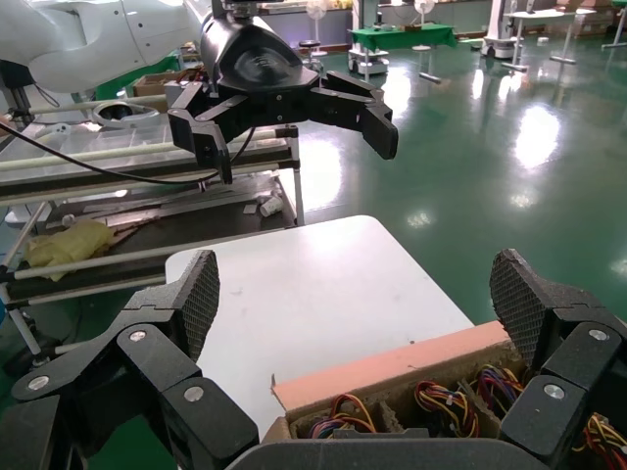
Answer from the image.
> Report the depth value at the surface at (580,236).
The depth of the surface at (580,236) is 7.8ft.
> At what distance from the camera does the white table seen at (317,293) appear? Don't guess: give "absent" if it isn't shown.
The distance between the lens and the white table seen at (317,293) is 3.0ft.
